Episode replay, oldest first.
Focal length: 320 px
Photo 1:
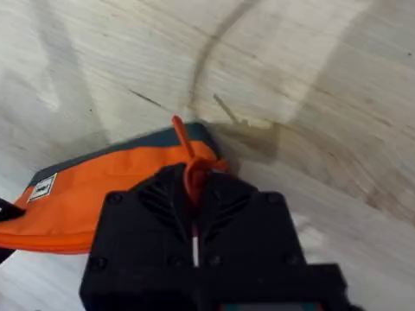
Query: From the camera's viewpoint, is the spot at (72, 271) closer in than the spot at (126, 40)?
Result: no
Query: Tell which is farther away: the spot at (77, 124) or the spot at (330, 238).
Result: the spot at (77, 124)
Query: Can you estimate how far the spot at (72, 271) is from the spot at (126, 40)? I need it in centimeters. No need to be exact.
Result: 28 cm
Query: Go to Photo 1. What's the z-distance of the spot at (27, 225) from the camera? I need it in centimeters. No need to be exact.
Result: 23 cm
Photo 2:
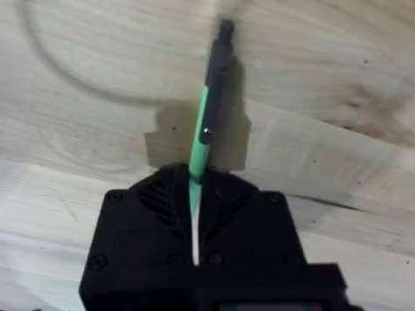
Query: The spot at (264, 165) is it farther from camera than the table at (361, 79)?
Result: yes
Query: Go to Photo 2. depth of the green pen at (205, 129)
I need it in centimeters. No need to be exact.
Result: 18 cm
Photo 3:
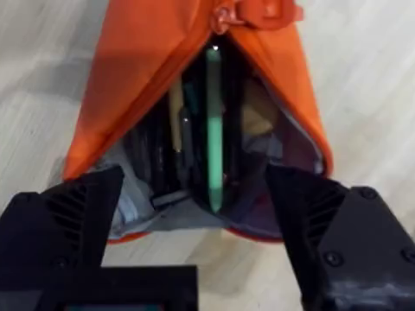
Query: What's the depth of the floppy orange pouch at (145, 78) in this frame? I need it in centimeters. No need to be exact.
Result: 16 cm
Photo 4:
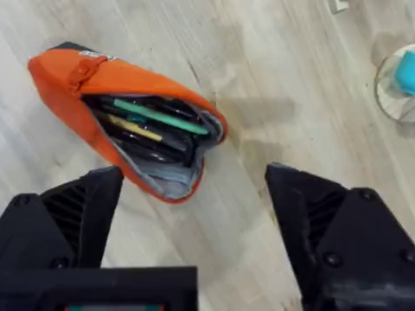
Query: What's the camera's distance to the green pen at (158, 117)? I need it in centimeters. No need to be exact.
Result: 36 cm
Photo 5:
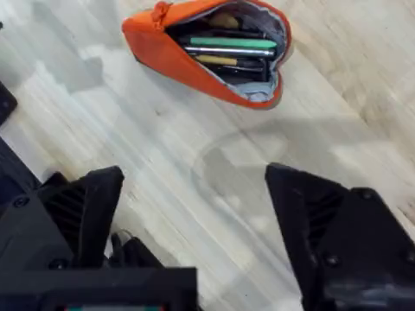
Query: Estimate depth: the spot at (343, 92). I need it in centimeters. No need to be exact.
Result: 45 cm
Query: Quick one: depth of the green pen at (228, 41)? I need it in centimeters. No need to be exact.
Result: 42 cm
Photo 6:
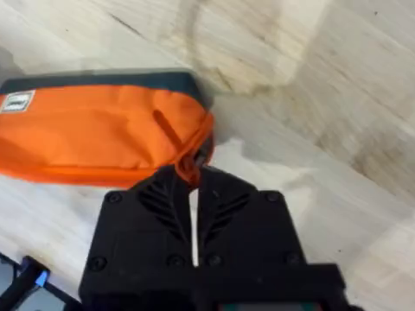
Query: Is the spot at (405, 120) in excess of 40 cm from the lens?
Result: no
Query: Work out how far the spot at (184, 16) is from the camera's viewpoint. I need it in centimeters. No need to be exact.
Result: 24 cm
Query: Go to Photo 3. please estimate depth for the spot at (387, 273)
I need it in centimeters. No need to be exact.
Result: 11 cm
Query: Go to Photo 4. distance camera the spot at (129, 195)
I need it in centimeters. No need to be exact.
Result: 42 cm
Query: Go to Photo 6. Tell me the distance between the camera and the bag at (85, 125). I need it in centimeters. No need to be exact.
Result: 24 cm
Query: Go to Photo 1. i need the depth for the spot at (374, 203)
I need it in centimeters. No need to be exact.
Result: 23 cm
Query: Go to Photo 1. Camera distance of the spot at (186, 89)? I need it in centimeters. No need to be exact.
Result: 24 cm
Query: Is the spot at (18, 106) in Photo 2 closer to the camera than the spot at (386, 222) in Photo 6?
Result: yes
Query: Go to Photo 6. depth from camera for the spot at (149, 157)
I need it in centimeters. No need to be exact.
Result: 23 cm
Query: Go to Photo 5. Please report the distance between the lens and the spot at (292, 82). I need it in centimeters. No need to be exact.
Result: 45 cm
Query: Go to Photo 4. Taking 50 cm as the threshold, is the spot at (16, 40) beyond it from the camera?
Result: no
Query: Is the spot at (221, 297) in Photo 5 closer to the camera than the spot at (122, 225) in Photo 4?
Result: no
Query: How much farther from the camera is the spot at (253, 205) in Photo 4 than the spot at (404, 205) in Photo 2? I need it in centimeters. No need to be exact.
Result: 21 cm
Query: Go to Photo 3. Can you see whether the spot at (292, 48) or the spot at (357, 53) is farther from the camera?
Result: the spot at (357, 53)
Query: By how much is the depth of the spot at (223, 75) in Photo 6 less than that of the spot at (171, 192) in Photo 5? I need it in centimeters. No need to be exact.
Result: 25 cm
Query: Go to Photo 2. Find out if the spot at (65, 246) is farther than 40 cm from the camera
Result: no
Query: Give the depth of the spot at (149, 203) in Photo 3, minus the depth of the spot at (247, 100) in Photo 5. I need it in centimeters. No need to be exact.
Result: -16 cm
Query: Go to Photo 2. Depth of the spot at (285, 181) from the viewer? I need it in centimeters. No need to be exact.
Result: 21 cm
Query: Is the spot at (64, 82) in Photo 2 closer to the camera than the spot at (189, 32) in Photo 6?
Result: yes
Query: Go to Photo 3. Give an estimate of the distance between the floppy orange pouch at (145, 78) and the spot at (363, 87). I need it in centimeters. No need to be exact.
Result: 19 cm
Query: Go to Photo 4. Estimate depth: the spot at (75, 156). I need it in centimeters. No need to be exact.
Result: 40 cm
